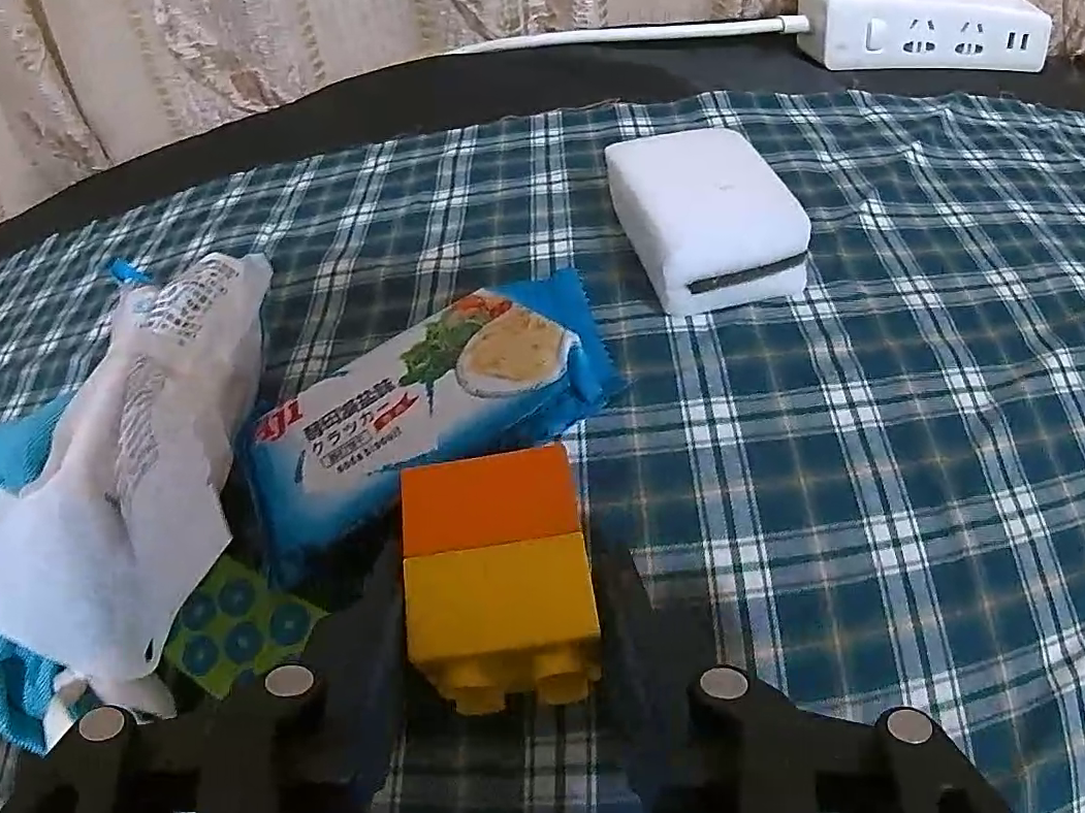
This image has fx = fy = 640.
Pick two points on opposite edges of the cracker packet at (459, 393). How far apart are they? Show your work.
Real size ≈ 9.7 cm
Edge pixels: (253, 509), (595, 318)
Size in the image = √((595 - 253)² + (509 - 318)²) = 392 px
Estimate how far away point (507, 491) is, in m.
0.11
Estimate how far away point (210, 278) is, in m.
0.16
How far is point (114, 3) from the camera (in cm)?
26.5
